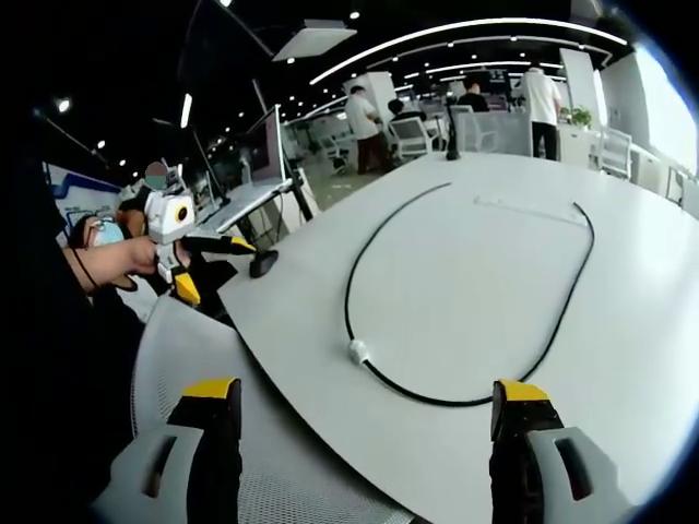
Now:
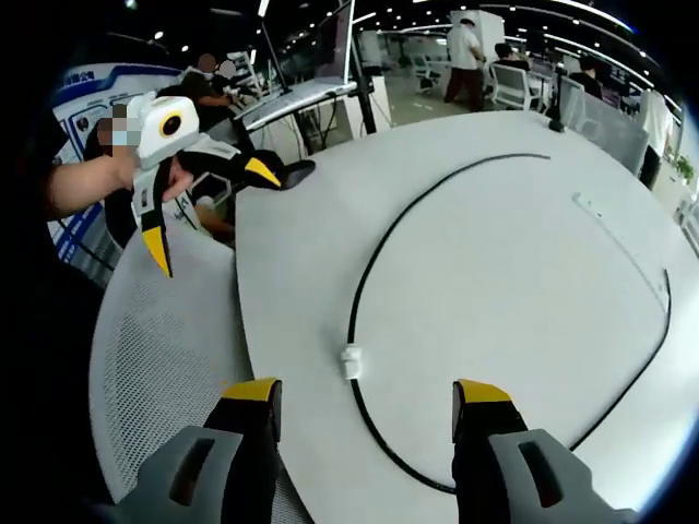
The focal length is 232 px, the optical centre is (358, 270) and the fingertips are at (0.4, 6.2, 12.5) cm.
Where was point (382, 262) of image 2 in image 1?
[354, 292]
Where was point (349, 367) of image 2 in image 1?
[359, 355]
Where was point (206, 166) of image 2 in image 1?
[203, 246]
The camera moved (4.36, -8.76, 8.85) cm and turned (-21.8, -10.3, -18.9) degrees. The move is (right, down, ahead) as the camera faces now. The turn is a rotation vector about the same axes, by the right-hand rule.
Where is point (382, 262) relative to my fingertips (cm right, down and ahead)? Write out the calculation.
In image 1: (354, 292)
Lens distortion: small
Without the rotation = (354, 292) rotated by (21.8, 10.3, 18.9) degrees = (404, 208)
Shift in y = 208 - 262 = -54 px
Pixels from centre = 208 - 270 = -62 px
Depth = (focal length × move down - pixels from centre × move ahead) / shift = (232 × (-8.76) - (-62) × 8.85) / (-54) = (-2032.32 - (-548.7)) / (-54) = -1483.62 / (-54) = 27.5 cm
Right of the camera = (x - centre x) × depth / focal length = (382 - 358) × 27.5 / 232 = 2.8 cm
Down from the camera = (y - centre y) × depth / focal length = (262 - 270) × 27.5 / 232 = -0.9 cm
Offset = (right, down, depth) - fingertips = (2.8, -0.9, 27.5) - (0.4, 6.2, 12.5) = (2.4, -7.1, 15.0) cm
Between the fingers? no
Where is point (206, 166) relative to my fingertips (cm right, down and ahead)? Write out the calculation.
In image 1: (203, 246)
Lens distortion: too large to triangulate
Estimated depth ≈ 20.7 cm
Right of the camera ≈ -17.5 cm
Down from the camera ≈ -12.1 cm
Offset = (right, down, depth) - fingertips = (-17.5, -12.1, 20.7) - (0.4, 6.2, 12.5) = (-17.9, -18.3, 8.2) cm
Between the fingers? no
